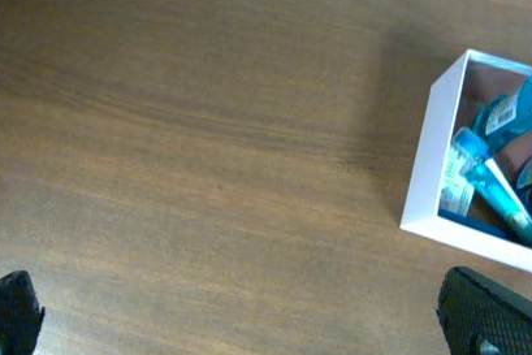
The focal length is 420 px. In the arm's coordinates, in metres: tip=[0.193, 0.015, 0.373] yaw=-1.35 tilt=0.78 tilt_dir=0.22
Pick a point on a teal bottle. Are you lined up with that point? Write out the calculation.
Teal bottle: at (524, 111)
Spot straight below the gripper: (243, 286)
Gap right in the image ≈ 0.271 m
Gap up in the image ≈ 0.164 m
Image right, in the arm's axes = (cos(yaw), sin(yaw)) = (cos(-1.35), sin(-1.35)) = (0.219, -0.976)
Image up, in the arm's axes = (-sin(yaw), cos(yaw)) = (0.976, 0.219)
Move = gap right · image right + gap up · image up = 0.271 · (0.219, -0.976) + 0.164 · (0.976, 0.219) = (0.219, -0.229) m
New position = tip + move = (0.193, 0.015) + (0.219, -0.229) = (0.412, -0.214) m
Distance to move = √(0.219² + (-0.229)²) = 0.317 m
Lined up (within 0.02 m)? 0.317 ≥ 0.02, so no
